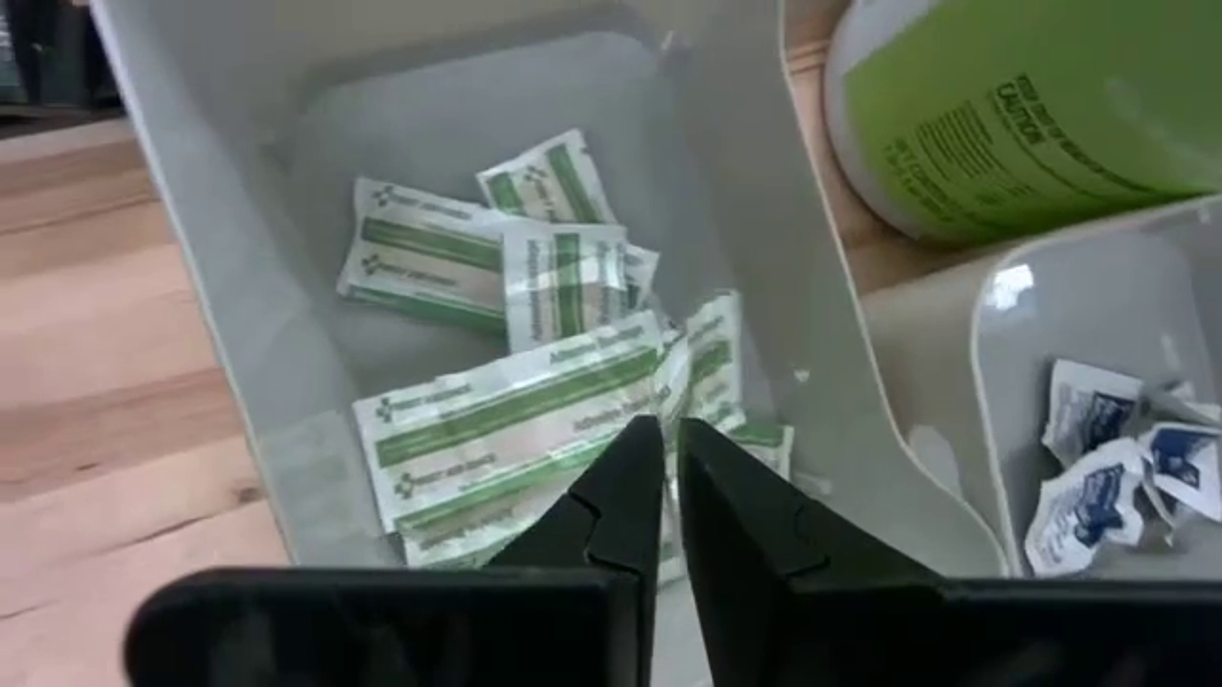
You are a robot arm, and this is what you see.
width across the narrow pale green-white packet located at x=566, y=283:
3.4 centimeters
